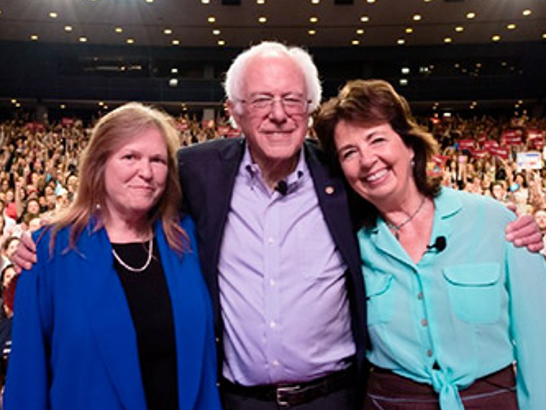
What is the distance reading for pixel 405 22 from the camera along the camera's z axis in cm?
1926

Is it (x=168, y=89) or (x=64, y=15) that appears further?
(x=168, y=89)

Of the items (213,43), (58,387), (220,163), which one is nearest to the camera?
(58,387)

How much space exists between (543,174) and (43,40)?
54.7 feet

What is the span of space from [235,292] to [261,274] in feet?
0.30

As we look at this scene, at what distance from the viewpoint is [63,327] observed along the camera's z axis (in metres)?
1.57

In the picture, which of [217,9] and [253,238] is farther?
[217,9]

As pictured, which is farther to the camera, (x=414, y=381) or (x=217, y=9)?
(x=217, y=9)

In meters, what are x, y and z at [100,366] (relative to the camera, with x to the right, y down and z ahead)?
(-0.43, 0.41, 1.55)

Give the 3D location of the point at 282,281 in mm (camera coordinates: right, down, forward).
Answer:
(27, 214, 1732)

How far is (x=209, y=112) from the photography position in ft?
72.7

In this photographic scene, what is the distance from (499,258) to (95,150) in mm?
1121

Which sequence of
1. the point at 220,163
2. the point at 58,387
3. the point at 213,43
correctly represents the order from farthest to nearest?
1. the point at 213,43
2. the point at 220,163
3. the point at 58,387

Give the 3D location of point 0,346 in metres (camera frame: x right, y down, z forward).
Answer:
(-1.74, 0.91, 3.94)

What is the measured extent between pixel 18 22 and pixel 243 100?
19344 mm

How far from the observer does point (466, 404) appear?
1595mm

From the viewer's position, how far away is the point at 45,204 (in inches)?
312

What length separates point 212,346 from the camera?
1644 mm

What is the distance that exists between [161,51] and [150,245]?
69.4 ft

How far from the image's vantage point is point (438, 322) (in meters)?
1.61

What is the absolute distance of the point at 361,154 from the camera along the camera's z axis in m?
1.68

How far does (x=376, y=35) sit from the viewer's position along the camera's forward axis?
2046 centimetres

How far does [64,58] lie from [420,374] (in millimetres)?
21950
